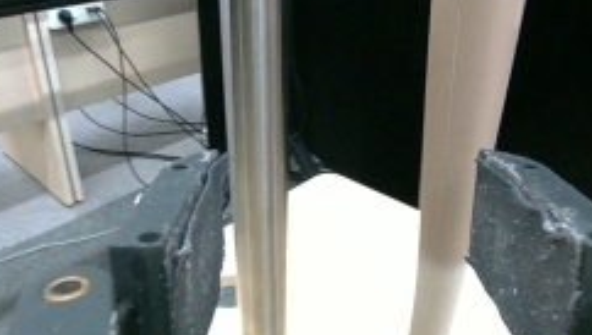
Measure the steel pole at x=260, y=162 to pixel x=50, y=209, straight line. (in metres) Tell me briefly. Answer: roughly 1.68 m
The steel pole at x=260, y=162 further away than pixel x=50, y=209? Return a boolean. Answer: False
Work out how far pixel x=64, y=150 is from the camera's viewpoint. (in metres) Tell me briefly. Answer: Estimated at 1.58 m.
